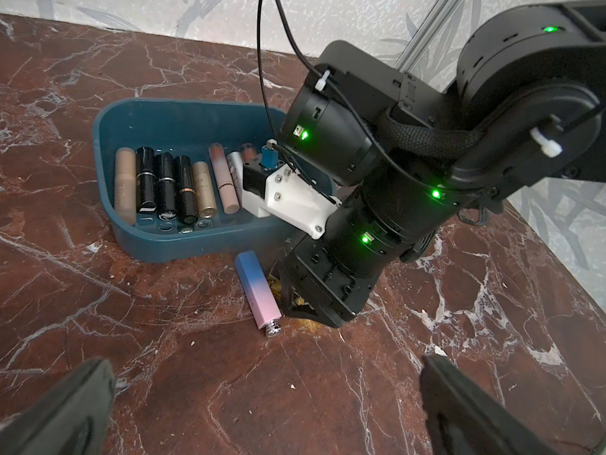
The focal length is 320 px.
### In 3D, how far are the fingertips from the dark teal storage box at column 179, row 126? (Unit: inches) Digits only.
12.7

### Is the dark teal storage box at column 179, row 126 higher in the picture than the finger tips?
yes

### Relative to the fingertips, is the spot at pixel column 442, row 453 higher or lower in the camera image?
lower

